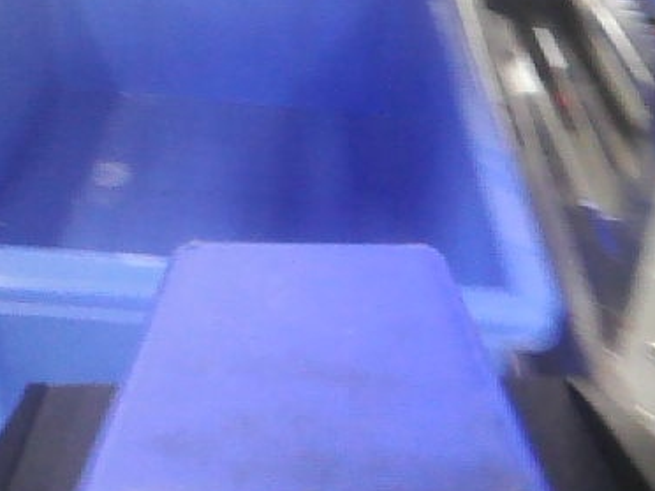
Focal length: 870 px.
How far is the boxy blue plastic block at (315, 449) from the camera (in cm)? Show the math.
Real size ≈ 3.7 cm
Edges: (95, 449), (529, 449)
Size in the image = 529 - 95 = 434 px
Distance = focal length · real size / size in the image = 870 · 3.7 / 434 = 7.4 cm
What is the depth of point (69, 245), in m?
0.62
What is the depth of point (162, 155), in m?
0.73
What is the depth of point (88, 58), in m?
0.79
